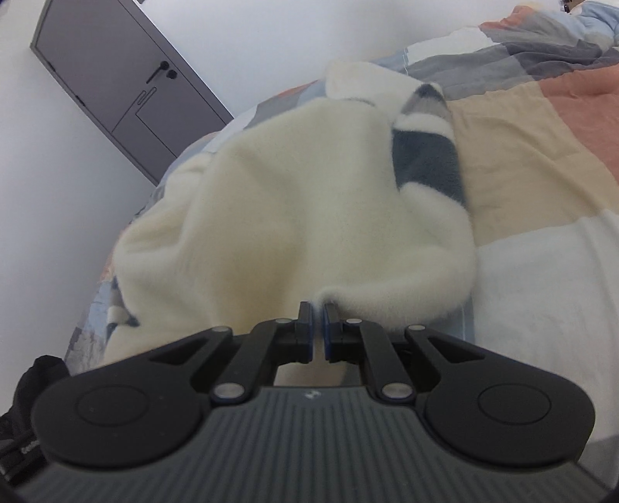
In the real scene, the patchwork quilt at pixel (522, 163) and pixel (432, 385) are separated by 10in, point to point.
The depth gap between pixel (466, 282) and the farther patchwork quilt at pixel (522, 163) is 2in.
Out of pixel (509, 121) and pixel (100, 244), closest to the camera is pixel (509, 121).
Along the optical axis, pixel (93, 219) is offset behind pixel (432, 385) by 58in.
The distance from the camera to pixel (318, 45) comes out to 40in.
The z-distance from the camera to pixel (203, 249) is 7in.
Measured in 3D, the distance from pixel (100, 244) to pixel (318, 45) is 70in.
